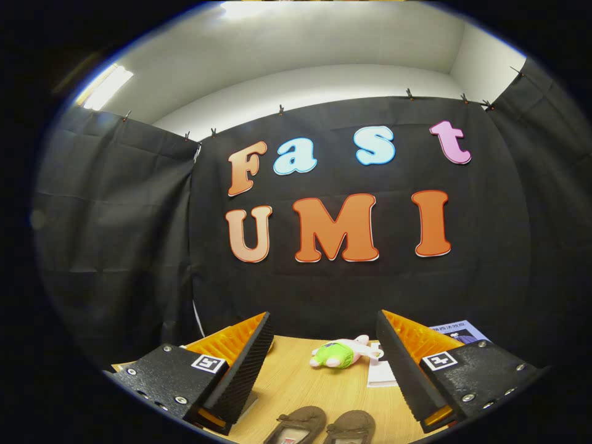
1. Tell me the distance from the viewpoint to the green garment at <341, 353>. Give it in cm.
42.4 centimetres
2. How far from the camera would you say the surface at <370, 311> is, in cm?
69.1 centimetres
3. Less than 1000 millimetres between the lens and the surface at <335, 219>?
yes
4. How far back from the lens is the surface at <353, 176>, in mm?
831 millimetres
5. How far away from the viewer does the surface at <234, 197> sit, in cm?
106.5 centimetres
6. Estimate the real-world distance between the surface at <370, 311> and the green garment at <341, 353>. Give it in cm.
32.1 centimetres
